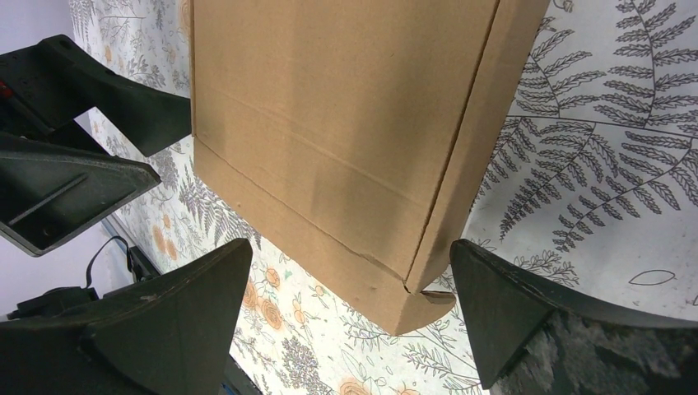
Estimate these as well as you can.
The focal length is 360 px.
nearest pick (the surface at x=388, y=294, the surface at x=451, y=23):
The surface at x=451, y=23
nearest pick (the surface at x=374, y=72, the surface at x=325, y=334):
The surface at x=374, y=72
nearest pick (the surface at x=681, y=232, the surface at x=504, y=139):
The surface at x=681, y=232
point-to-point distance the surface at x=388, y=294–the surface at x=325, y=334:
122 mm
sensor-to-surface at x=156, y=376 distance:
79 mm
3D distance between the surface at x=681, y=232 and the surface at x=374, y=72:
116 mm
